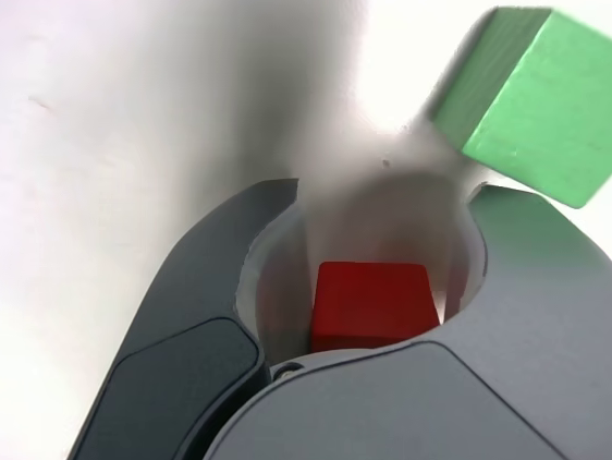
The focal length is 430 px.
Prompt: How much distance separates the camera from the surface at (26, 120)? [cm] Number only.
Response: 16.1

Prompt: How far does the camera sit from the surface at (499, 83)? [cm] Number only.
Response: 10.8

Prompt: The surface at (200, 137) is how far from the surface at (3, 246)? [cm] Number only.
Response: 11.0

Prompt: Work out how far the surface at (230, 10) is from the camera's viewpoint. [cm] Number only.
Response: 13.8

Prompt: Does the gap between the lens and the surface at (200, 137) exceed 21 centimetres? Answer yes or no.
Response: no

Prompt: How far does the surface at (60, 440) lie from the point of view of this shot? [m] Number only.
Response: 0.255

